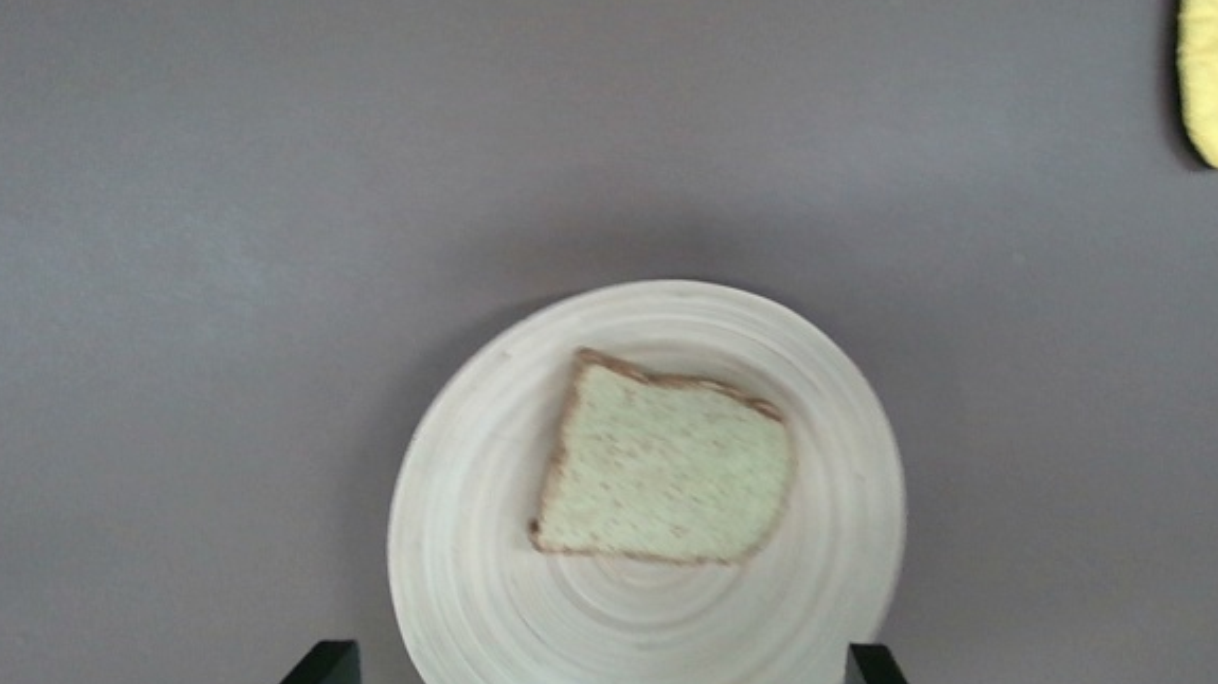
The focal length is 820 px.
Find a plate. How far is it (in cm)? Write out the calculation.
Position in the image: (617, 674)
Edge pixels: (390, 534), (903, 534)
Size in pixels = 903 - 390 = 513 px
True size ≈ 30.2 cm
Distance from the camera = focal length · true size / size in pixels = 820 · 30.2 / 513 = 48.3 cm
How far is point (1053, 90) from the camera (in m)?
0.533
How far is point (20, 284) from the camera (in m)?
0.410
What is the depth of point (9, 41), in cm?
39.4
